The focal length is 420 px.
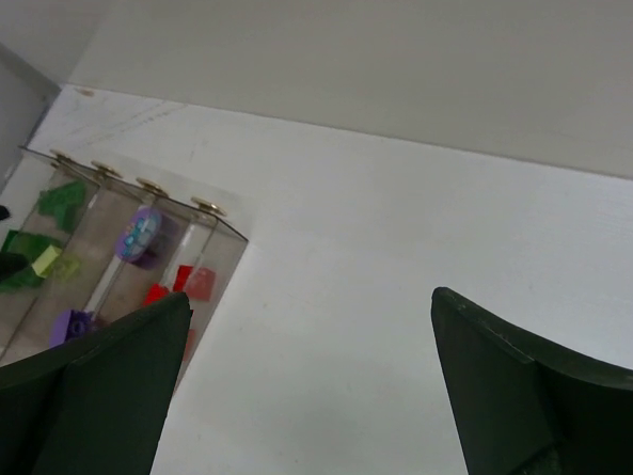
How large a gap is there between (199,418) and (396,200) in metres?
0.274

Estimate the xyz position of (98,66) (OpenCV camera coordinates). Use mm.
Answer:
(-274, -215, 535)

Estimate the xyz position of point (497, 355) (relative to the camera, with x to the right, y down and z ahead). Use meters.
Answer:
(0.040, 0.026, 0.091)

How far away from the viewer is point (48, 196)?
0.539 m

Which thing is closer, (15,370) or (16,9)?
(15,370)

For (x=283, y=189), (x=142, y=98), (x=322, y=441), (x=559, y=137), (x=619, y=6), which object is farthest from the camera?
(x=142, y=98)

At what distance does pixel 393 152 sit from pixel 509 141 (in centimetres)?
10.9

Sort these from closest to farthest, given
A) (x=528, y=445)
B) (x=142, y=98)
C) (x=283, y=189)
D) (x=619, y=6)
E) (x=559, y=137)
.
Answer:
(x=528, y=445)
(x=619, y=6)
(x=559, y=137)
(x=283, y=189)
(x=142, y=98)

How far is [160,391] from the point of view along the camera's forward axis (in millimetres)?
123

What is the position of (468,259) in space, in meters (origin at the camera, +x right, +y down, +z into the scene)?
(0.130, 0.019, 0.358)

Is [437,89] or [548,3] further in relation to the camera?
[437,89]

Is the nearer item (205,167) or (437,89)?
(437,89)

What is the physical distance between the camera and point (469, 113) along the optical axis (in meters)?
0.338

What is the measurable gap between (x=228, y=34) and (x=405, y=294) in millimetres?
269

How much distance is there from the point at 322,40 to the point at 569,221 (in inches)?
9.69

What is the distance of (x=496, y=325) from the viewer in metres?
0.103

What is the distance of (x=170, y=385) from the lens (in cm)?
12.9

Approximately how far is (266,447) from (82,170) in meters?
0.366

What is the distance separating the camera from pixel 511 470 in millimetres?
85

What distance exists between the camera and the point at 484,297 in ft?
1.125

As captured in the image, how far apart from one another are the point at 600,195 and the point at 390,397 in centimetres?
24.0

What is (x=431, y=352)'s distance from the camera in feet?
1.120

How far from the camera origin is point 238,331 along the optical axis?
40.4cm
